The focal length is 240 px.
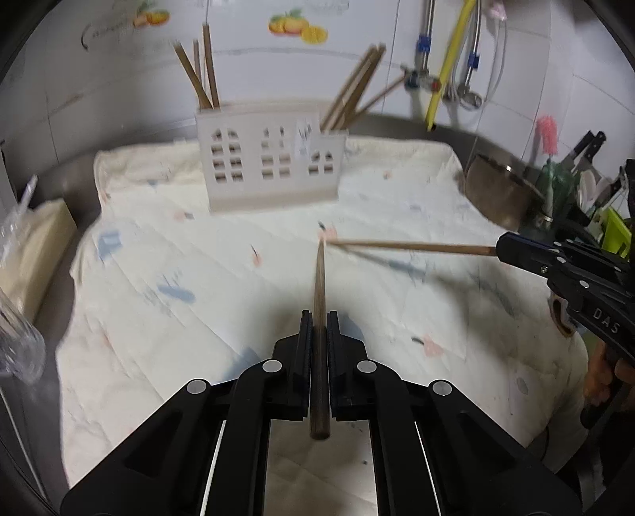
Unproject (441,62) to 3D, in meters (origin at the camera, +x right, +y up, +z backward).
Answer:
(0.259, 0.416, -0.349)

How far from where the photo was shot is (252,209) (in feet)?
1.061

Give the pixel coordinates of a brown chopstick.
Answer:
(319, 302)

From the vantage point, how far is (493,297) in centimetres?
24.4

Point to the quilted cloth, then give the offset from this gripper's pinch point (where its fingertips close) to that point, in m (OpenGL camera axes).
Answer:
(198, 302), offset (-0.116, -0.009, -0.081)

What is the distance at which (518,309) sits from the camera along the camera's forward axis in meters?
0.232

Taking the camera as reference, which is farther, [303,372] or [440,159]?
[440,159]

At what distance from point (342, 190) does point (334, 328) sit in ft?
1.032

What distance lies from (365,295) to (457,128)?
525mm

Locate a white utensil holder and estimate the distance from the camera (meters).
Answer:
[269,167], 0.288 meters

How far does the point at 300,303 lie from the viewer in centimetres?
22.5

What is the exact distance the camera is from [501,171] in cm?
41.4

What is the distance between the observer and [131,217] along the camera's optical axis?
11.00 inches

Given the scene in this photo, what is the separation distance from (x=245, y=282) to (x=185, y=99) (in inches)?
12.42

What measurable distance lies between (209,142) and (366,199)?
0.800 ft

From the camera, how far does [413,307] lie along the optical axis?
0.230 metres

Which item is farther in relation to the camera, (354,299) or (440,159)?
(440,159)

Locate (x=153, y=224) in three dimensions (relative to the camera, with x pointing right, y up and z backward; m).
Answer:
(-0.231, 0.045, -0.281)

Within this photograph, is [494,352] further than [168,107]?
No

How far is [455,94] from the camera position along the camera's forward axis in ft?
1.277
